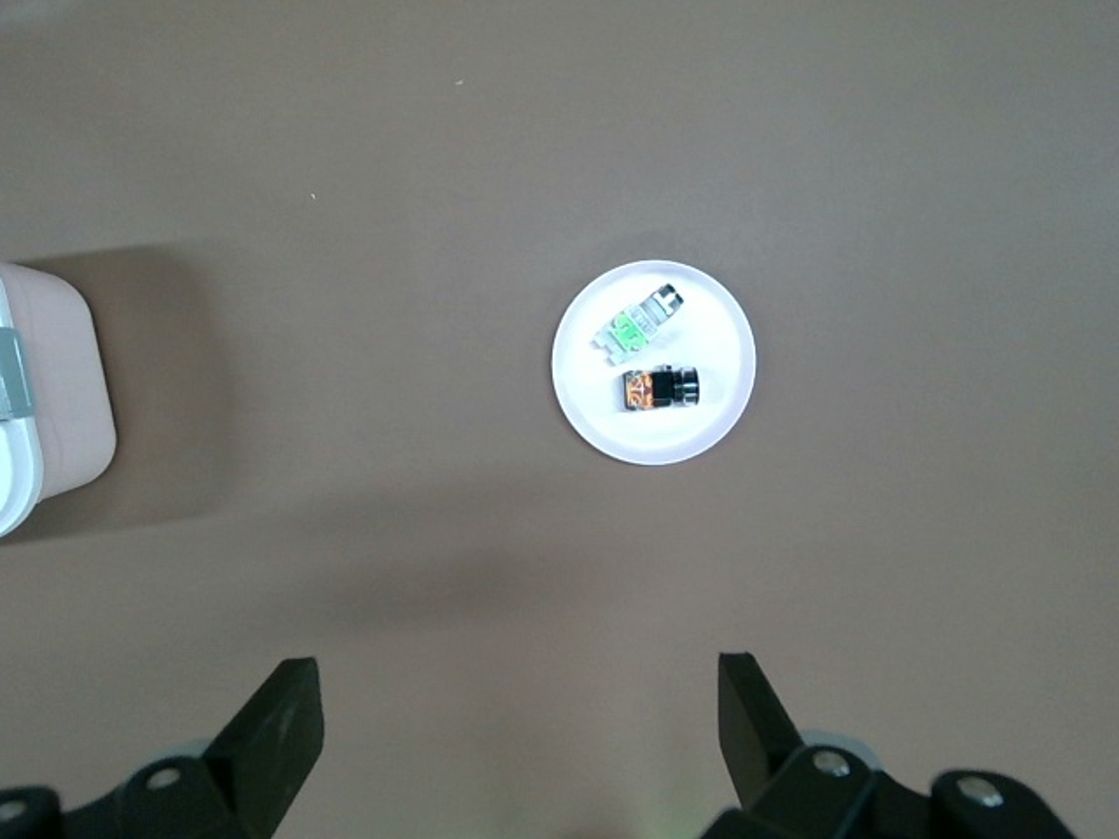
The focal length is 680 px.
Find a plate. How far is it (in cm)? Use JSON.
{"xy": [708, 336], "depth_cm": 62.2}
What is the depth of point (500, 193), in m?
0.613
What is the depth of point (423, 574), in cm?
65.0
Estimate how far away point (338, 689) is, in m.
0.662
